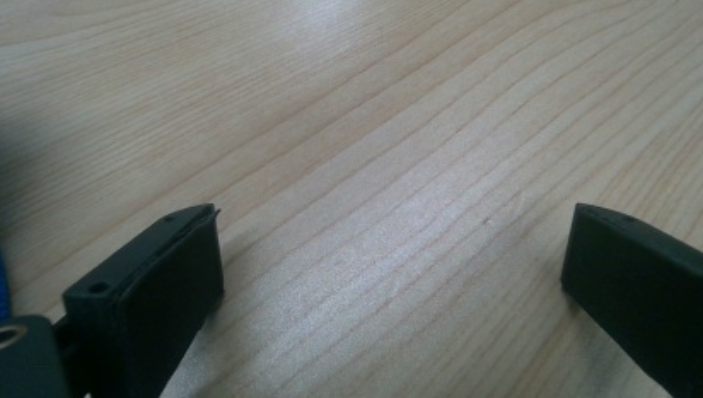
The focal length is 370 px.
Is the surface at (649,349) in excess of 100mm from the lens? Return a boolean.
False
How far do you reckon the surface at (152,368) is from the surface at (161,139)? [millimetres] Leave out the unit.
80
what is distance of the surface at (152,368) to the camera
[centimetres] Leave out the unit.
6.2
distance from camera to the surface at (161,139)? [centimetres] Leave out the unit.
11.9
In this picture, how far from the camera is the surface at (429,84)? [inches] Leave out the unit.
5.1
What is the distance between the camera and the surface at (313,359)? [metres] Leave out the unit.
0.090
